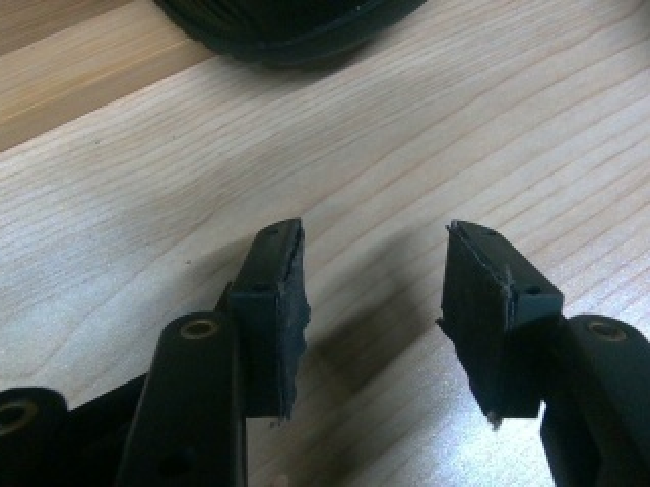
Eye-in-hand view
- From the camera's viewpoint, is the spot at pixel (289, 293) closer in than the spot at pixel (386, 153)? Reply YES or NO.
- YES
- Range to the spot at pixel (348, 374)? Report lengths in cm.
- 11.2 cm
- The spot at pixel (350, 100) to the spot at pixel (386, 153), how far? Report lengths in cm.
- 2.0 cm
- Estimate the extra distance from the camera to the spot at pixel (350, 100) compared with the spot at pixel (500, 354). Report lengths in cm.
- 6.1 cm
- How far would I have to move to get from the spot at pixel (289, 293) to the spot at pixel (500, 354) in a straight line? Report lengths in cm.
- 3.7 cm
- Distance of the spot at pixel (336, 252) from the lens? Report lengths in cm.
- 12.0 cm
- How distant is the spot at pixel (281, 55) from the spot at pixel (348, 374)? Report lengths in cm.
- 8.1 cm
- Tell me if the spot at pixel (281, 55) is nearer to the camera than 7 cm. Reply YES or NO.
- NO
